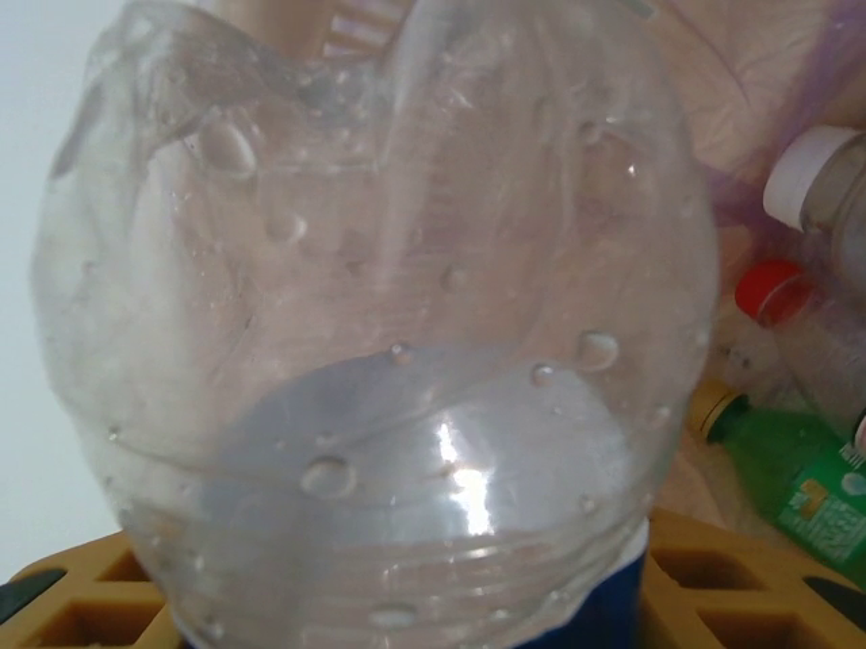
Sideways and up-down adjustment to point the claw at the white-capped bottle at (812, 176) in millimetres?
145 right; 31 up
Would the hand remain short of the white-capped bottle at (812, 176) following a 200mm forward move along its axis?
No
How big is the sideways gap from the hand to the red-capped bottle at (774, 291), and which way in millimetres?
166 right
